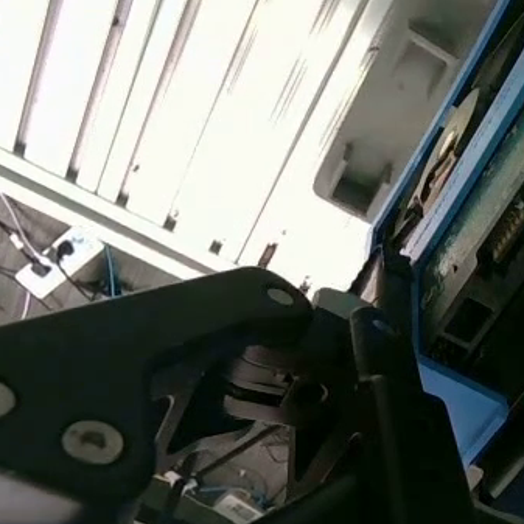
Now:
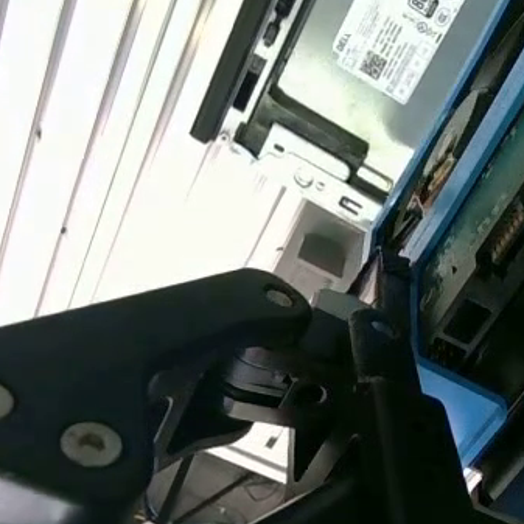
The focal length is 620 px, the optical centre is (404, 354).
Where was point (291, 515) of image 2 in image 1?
on the gripper
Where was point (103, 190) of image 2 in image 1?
out of view
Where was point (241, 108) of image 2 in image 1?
out of view
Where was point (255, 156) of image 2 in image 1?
out of view
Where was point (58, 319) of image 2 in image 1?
on the gripper
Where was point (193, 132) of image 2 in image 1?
out of view
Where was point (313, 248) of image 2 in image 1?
[422, 29]
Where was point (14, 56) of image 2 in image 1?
out of view
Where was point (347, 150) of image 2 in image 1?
out of view
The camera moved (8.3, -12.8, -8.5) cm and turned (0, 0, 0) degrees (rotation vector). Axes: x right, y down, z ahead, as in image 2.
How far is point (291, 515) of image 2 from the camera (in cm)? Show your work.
In image 1: it moves with the camera, so can't triangulate
Depth: about 7.6 cm
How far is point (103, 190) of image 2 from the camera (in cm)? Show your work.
In image 1: out of view, so can't triangulate
Depth: about 48.6 cm
